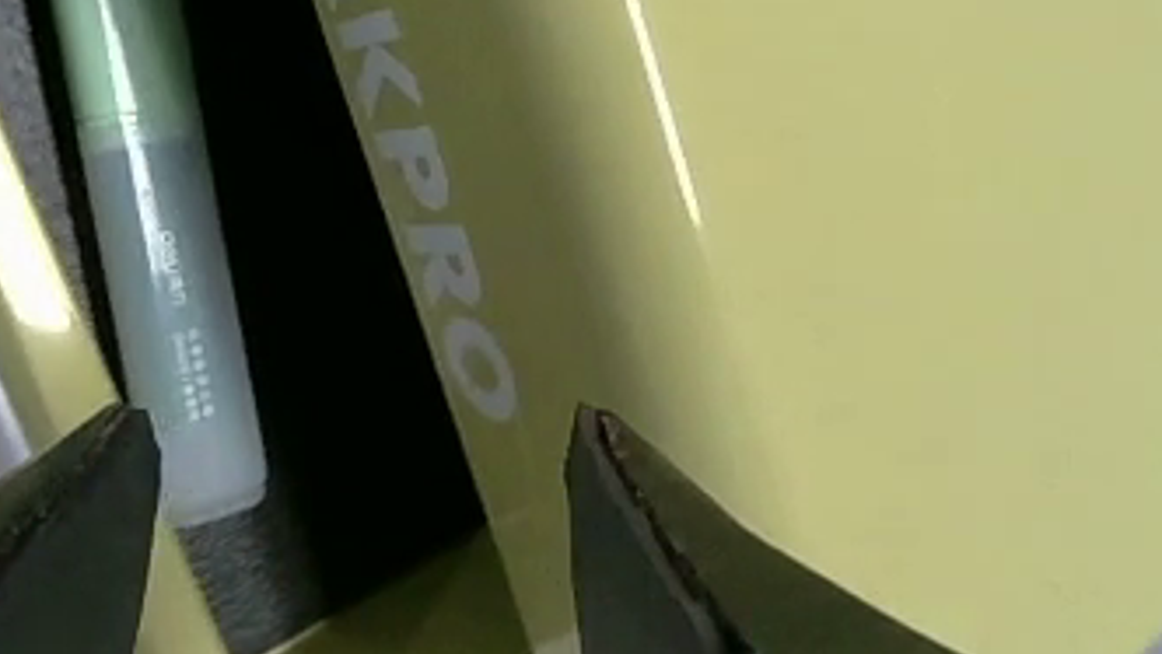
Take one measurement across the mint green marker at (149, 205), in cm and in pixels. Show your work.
True size ≈ 2.2 cm
Opposite edges: (93, 216), (210, 194)
Apparent size = √((210 - 93)² + (216 - 194)²) = 119 px
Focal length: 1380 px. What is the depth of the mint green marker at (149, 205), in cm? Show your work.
Distance from the camera = focal length · true size / apparent size = 1380 · 2.2 / 119 = 25.5 cm
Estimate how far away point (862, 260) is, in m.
0.192
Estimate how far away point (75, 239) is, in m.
0.258
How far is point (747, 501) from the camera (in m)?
0.184
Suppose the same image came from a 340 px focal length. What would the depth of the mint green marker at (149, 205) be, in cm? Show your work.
Distance from the camera = focal length · true size / apparent size = 340 · 2.2 / 119 = 6.3 cm
